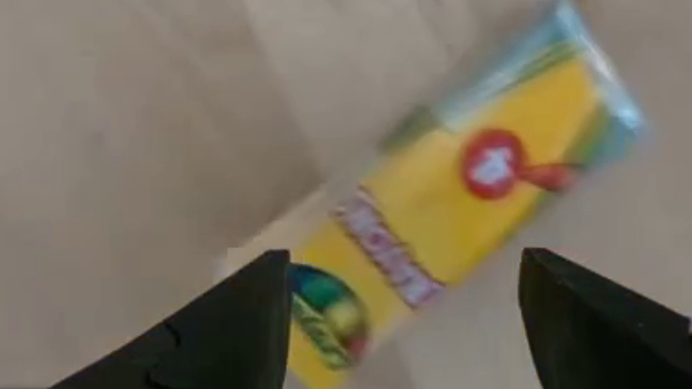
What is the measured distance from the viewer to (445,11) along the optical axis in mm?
138

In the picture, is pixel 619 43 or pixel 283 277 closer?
pixel 283 277

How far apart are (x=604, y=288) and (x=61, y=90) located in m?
0.118

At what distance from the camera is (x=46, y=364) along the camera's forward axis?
0.144 metres

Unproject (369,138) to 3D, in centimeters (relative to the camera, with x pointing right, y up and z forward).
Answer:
(0.6, 1.3, 14.2)

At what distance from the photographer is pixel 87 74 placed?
0.132 meters

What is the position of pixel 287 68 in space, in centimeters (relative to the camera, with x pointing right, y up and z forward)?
(-1.4, 2.9, 13.7)

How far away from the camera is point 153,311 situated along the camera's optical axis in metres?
0.144

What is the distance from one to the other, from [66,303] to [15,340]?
15mm

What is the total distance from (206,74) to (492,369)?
0.104 meters

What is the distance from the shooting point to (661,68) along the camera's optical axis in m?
0.146

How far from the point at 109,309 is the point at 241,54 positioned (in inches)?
2.69

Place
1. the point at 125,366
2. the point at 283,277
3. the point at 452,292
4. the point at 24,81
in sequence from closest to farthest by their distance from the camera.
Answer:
the point at 125,366 → the point at 283,277 → the point at 24,81 → the point at 452,292

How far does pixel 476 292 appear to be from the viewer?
0.499 feet

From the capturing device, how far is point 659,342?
0.228 feet

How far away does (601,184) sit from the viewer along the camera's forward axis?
0.150m

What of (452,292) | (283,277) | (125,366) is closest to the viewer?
(125,366)

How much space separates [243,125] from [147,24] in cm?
3.1

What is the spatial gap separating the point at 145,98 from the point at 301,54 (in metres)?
0.037

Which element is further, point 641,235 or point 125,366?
point 641,235

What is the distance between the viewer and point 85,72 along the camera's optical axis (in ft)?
0.434

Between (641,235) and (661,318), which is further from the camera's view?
(641,235)

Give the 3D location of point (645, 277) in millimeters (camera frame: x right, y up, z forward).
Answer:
(79, -22, 157)
